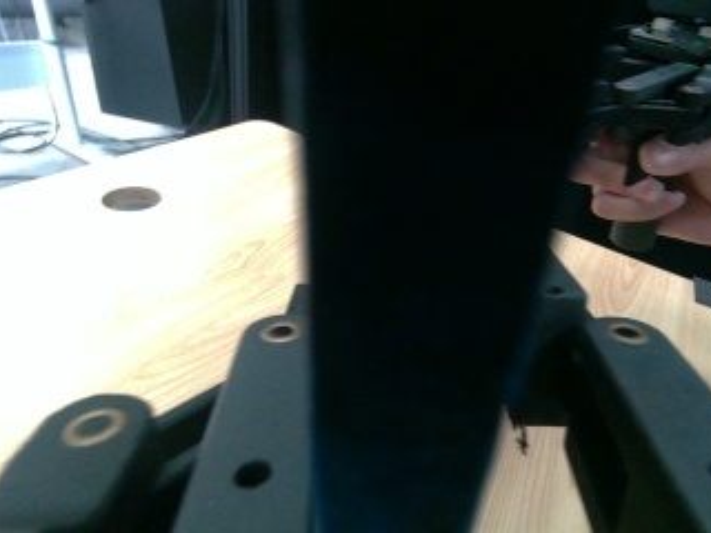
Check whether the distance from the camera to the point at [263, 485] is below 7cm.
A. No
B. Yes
B
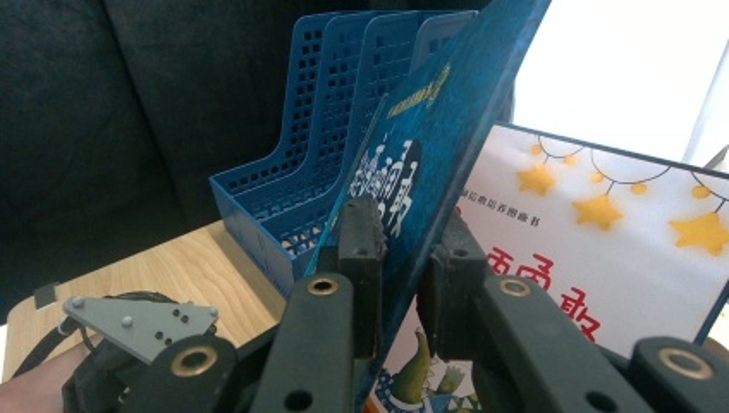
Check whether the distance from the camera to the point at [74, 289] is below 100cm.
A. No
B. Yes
B
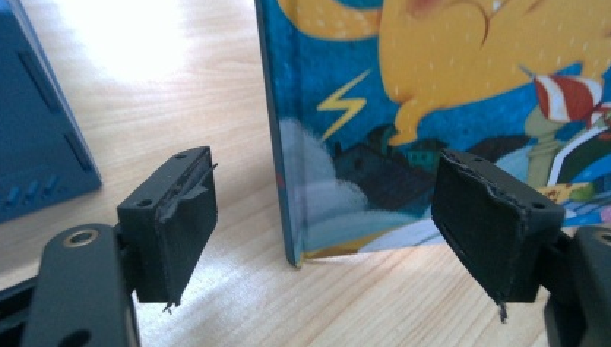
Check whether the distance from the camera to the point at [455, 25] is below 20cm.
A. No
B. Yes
B
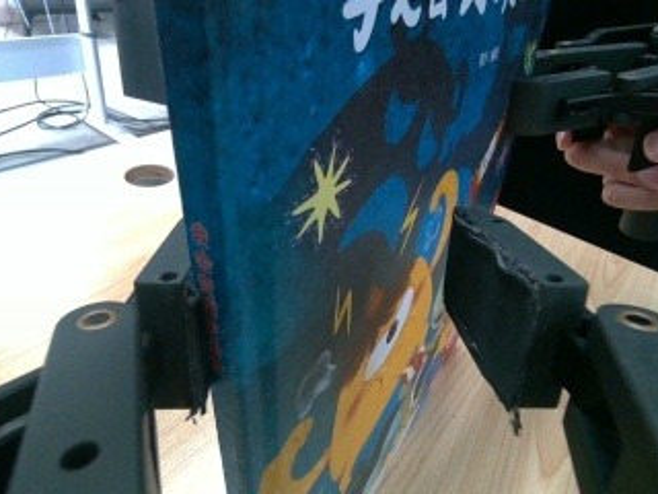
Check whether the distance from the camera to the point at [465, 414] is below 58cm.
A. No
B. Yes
B
